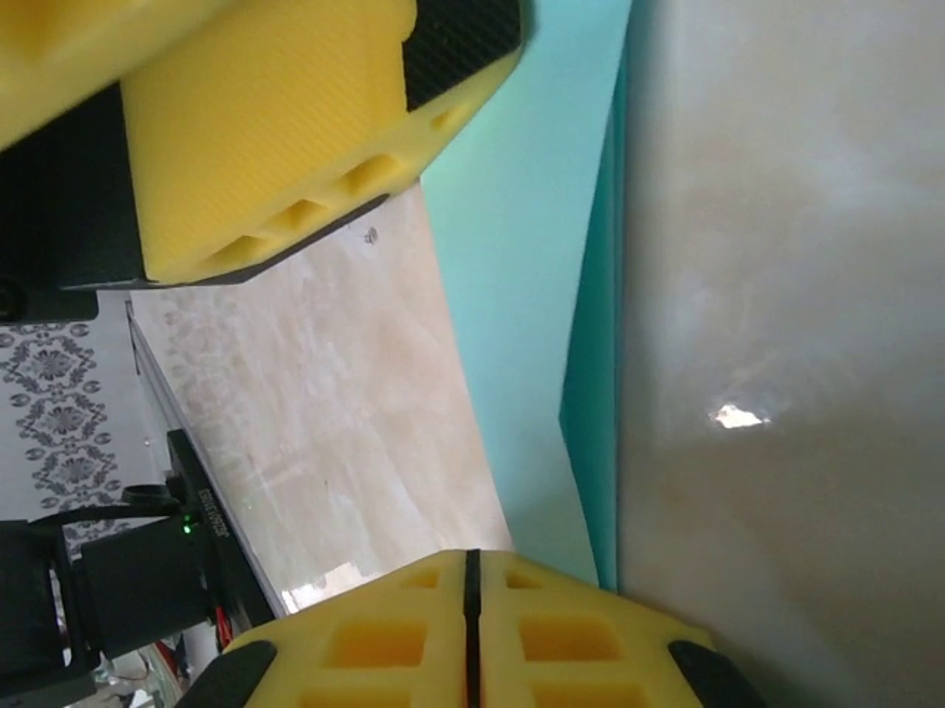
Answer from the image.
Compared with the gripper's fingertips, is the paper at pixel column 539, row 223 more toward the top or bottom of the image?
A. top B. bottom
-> A
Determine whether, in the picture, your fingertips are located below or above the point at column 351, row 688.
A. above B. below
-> A
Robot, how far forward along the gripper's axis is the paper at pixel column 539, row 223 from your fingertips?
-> 0.6 centimetres
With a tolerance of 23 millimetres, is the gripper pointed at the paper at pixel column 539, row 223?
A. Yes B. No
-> B
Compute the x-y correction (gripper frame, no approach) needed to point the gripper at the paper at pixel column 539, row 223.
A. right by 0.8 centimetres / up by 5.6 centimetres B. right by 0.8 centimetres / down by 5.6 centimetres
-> A
